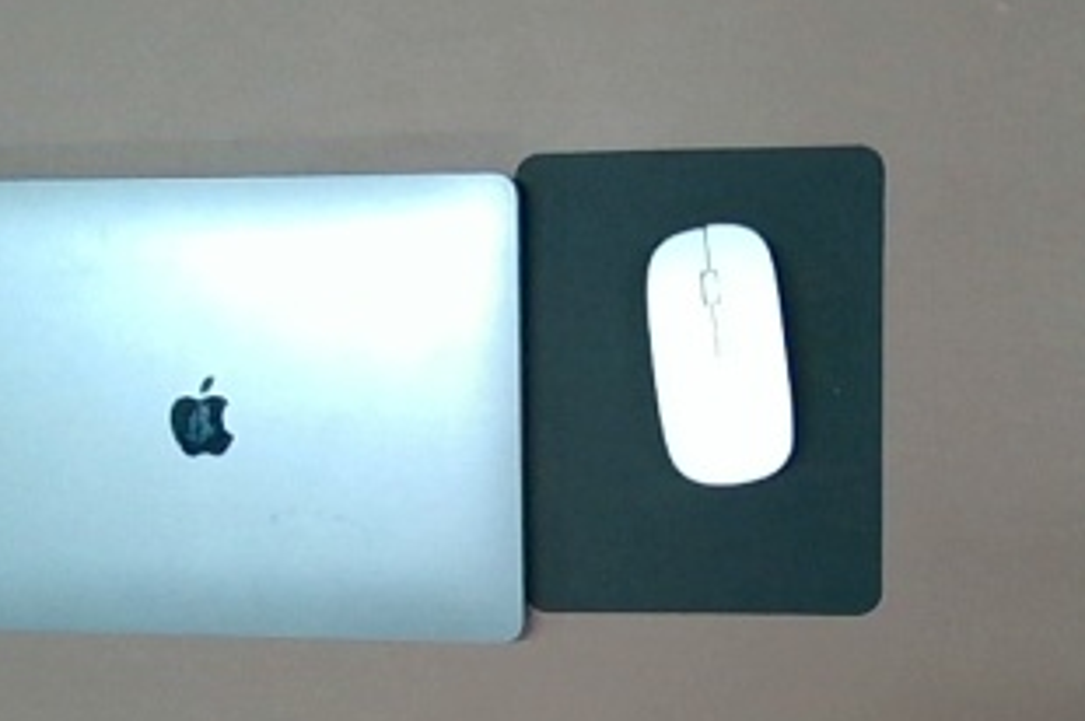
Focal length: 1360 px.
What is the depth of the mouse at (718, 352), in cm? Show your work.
Physical size ≈ 11.3 cm
Edge pixels: (705, 225), (733, 483)
Size in pixels = √((733 − 705)² + (483 − 225)²) = 260 px
Depth = focal length × physical size / size in pixels = 1360 × 11.3 / 260 = 59.1 cm
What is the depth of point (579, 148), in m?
0.605
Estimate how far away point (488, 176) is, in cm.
60.0
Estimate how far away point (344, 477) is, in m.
0.626
